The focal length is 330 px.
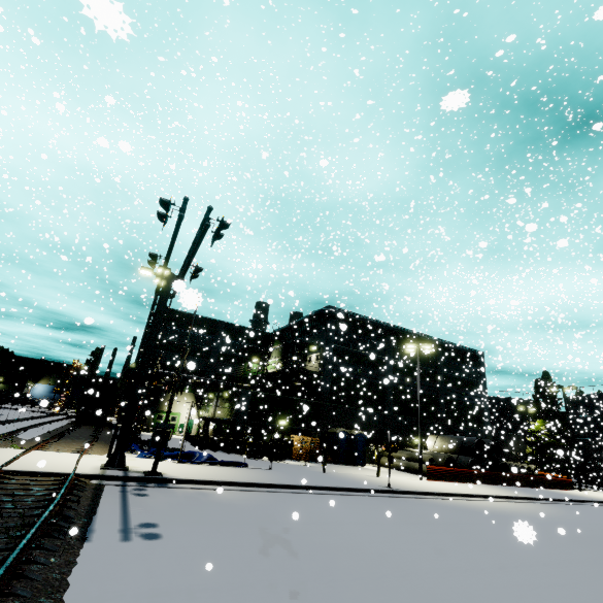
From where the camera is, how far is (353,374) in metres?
34.6

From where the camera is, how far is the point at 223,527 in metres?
8.84

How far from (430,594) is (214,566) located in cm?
422

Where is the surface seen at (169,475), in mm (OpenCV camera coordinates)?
(-5381, 7143, 13443)

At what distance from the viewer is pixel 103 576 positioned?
5510mm

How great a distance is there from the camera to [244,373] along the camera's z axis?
45.5 meters

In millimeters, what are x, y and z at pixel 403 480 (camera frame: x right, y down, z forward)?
(6781, 12027, 22174)

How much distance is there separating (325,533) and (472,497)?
15.0m

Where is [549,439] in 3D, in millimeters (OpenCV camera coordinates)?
(38137, 21412, 51356)

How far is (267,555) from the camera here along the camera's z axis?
7.35 metres

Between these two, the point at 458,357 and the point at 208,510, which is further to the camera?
the point at 458,357

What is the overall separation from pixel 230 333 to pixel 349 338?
723 inches

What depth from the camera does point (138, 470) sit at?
13.7 m

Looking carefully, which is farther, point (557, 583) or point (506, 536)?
point (506, 536)

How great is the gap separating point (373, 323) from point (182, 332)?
2470 cm

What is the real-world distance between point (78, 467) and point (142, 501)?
14.6 ft

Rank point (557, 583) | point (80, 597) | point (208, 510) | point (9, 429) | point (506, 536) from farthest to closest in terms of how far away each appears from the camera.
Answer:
point (9, 429) → point (506, 536) → point (208, 510) → point (557, 583) → point (80, 597)

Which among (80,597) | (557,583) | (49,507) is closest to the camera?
(80,597)

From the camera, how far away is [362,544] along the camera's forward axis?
8.90 metres

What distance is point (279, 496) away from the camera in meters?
13.6

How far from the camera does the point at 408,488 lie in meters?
19.0

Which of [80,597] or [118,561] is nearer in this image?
[80,597]

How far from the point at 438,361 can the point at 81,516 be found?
130 ft
